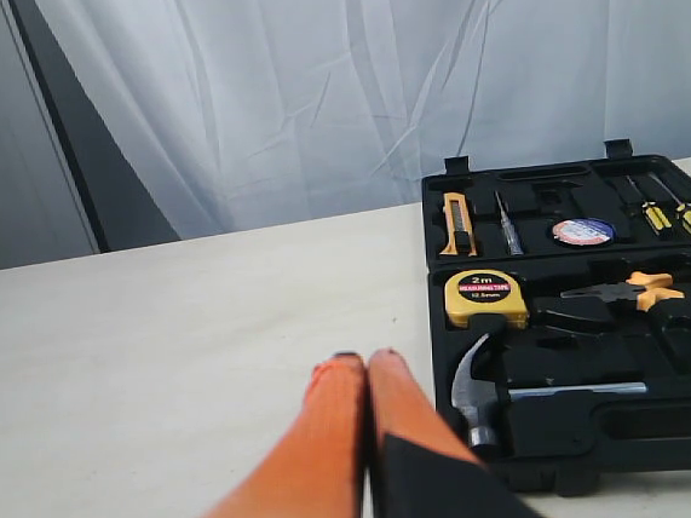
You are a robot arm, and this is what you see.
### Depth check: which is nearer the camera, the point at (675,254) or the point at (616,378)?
the point at (616,378)

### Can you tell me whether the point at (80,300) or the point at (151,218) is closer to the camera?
the point at (80,300)

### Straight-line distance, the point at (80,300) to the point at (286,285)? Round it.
about 0.21 m

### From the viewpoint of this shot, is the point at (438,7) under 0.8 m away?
yes

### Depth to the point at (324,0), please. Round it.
about 0.61 m

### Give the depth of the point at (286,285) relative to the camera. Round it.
about 0.58 m

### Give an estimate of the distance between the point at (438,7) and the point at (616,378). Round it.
about 0.42 m

